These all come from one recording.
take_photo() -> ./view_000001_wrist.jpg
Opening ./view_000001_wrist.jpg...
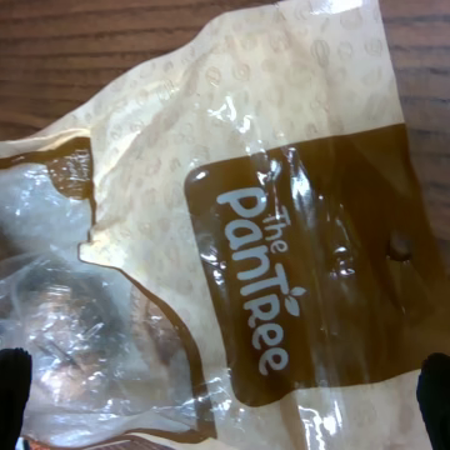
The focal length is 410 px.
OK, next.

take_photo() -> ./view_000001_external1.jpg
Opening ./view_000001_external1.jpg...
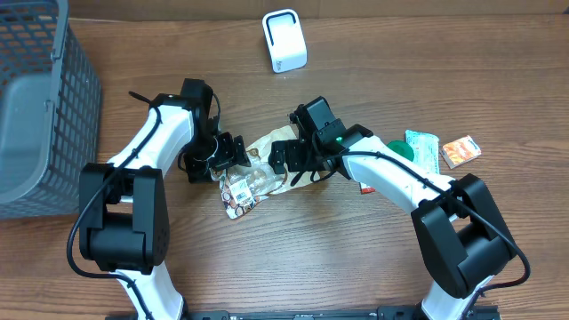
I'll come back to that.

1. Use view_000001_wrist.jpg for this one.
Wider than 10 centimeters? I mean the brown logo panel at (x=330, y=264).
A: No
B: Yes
A: No
